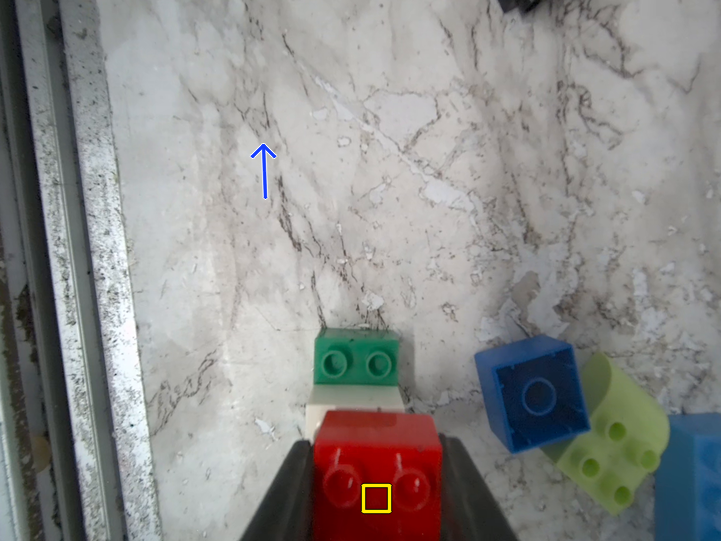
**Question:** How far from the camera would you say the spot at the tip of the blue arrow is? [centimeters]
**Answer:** Roughly 14.5cm.

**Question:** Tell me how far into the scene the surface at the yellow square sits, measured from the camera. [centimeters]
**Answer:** Roughly 7.8cm.

